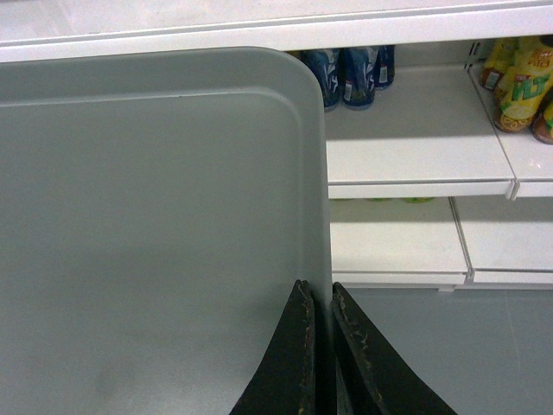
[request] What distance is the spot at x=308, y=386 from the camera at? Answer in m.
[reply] 0.063m
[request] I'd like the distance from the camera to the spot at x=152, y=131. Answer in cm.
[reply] 14.4cm
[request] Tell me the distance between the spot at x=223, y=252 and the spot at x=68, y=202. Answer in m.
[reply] 0.065m
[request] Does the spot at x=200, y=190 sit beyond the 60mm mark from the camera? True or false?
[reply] True
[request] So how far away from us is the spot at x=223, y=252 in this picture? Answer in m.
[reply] 0.114m
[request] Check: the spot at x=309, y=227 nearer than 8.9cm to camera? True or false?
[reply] False
